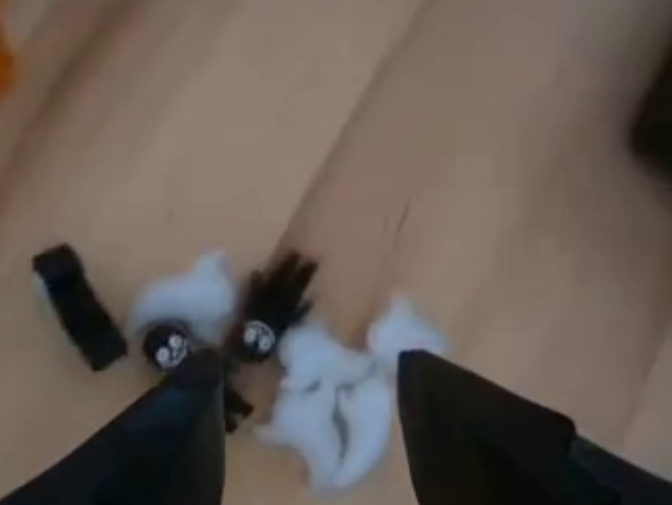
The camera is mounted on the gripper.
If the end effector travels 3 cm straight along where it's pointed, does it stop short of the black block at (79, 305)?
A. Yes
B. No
A. Yes
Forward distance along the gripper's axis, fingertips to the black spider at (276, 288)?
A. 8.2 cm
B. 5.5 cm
A. 8.2 cm
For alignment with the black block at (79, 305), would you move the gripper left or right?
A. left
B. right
A. left
